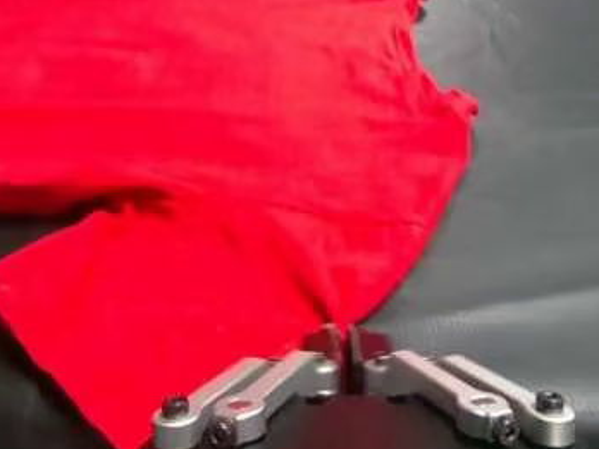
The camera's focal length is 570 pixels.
Of the two, the point at (579, 396) and the point at (481, 219), the one nearest the camera is the point at (579, 396).
Between the point at (126, 405) and the point at (477, 35), the nearer to the camera turns out to be the point at (126, 405).
When the point at (582, 136) and the point at (81, 339) are compared by distance to the camera, the closer is the point at (81, 339).
